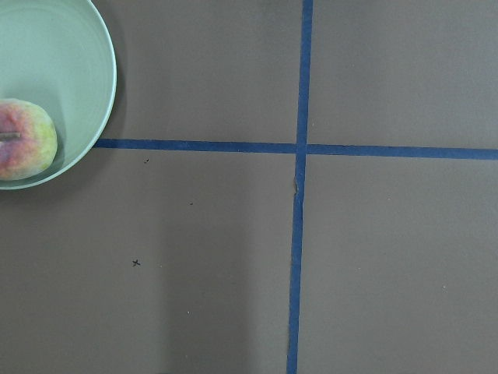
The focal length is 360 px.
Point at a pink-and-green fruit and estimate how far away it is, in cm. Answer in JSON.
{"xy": [28, 136], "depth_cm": 32.3}
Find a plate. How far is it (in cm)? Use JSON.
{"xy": [57, 58], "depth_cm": 38.0}
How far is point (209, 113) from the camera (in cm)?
37.1
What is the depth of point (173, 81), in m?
0.374
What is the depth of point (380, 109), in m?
0.357
